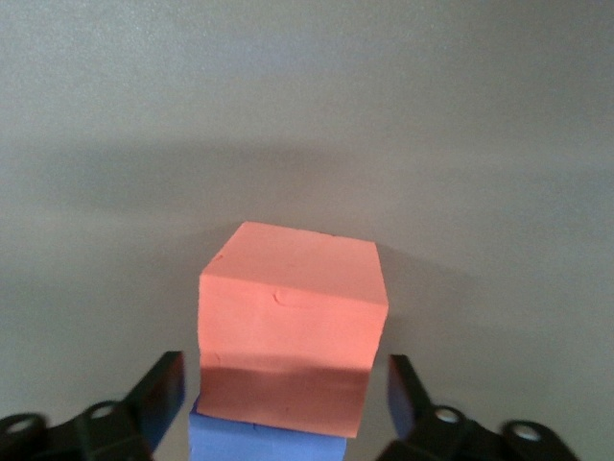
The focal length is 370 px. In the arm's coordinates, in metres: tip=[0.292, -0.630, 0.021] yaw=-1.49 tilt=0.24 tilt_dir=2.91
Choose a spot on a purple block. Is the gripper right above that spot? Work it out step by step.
Purple block: at (260, 444)
Spot straight below the gripper: (286, 375)
Gap right in the image ~ -0.005 m
Gap up in the image ~ -0.006 m
Image right, in the arm's axes = (cos(yaw), sin(yaw)) = (cos(-1.49), sin(-1.49)) = (0.081, -0.997)
Image up, in the arm's axes = (-sin(yaw), cos(yaw)) = (0.997, 0.081)
Move = gap right * image right + gap up * image up = -0.005 * (0.081, -0.997) + (-0.006) * (0.997, 0.081) = (-0.006, 0.004) m
Goal = tip + move = (0.292, -0.630) + (-0.006, 0.004) = (0.286, -0.626) m
Length of the move = sqrt((-0.006)**2 + 0.004**2) = 0.007 m
Lined up (within 0.02 m)? 0.007 < 0.02, so yes
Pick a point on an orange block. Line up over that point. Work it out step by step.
Orange block: at (288, 327)
Spot straight below the gripper: (286, 375)
Gap right in the image ~ 0.007 m
Gap up in the image ~ 0.044 m
Image right, in the arm's axes = (cos(yaw), sin(yaw)) = (cos(-1.49), sin(-1.49)) = (0.081, -0.997)
Image up, in the arm's axes = (-sin(yaw), cos(yaw)) = (0.997, 0.081)
Move = gap right * image right + gap up * image up = 0.007 * (0.081, -0.997) + 0.044 * (0.997, 0.081) = (0.044, -0.003) m
Goal = tip + move = (0.292, -0.630) + (0.044, -0.003) = (0.336, -0.633) m
Length of the move = sqrt(0.044**2 + (-0.003)**2) = 0.044 m
Lined up before moving (within 0.02 m)? 0.044 >= 0.02, so no
